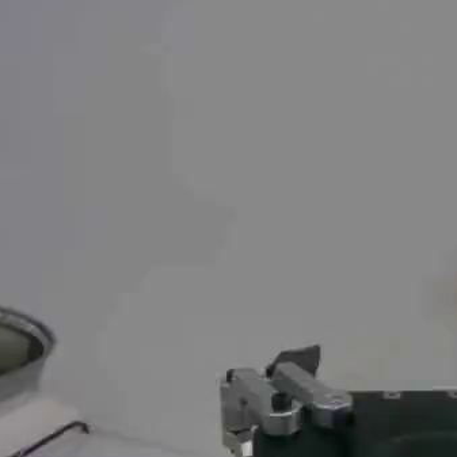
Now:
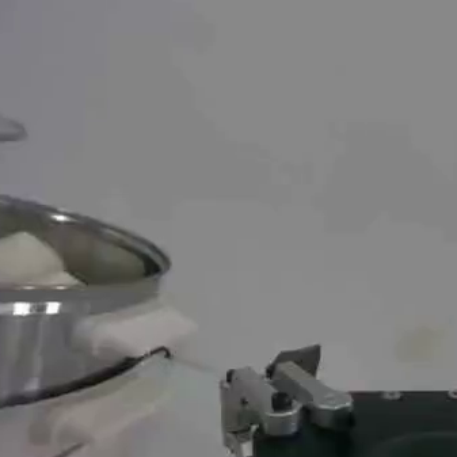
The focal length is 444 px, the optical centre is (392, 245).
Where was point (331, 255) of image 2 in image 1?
[255, 301]
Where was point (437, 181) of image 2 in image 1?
[357, 220]
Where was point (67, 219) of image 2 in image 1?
out of view
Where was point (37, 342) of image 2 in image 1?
out of view
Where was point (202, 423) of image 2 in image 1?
out of view
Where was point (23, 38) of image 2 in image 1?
out of view
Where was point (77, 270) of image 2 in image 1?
out of view
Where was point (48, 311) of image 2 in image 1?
out of view
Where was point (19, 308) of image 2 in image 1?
out of view
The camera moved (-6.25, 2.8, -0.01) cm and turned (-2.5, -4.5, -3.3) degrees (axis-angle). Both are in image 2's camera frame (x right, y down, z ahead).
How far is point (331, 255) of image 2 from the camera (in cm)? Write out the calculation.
Same point in image 1: (255, 301)
Lens distortion: small
Without the rotation = (255, 301) rotated by (2.5, 4.5, 3.3) degrees = (290, 274)
Parallax in x = 290 - 331 = -41 px
Pixels from centre = 290 - 392 = -102 px
Depth = (focal length × move right - pixels from centre × move ahead) / parallax = (444 × (-6.25) - (-102) × (-0.01)) / (-41) = (-2775 - 1.02) / (-41) = -2776.02 / (-41) = 67.7 cm
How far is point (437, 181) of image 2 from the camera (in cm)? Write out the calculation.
Same point in image 1: (357, 220)
Lens distortion: small
Without the rotation = (357, 220) rotated by (2.5, 4.5, 3.3) degrees = (394, 200)
Parallax in x = 394 - 437 = -43 px
Pixels from centre = 394 - 392 = 2 px
Depth = (focal length × move right - pixels from centre × move ahead) / parallax = (444 × (-6.25) - 2 × (-0.01)) / (-43) = (-2775 - (-0.02)) / (-43) = -2774.98 / (-43) = 64.5 cm
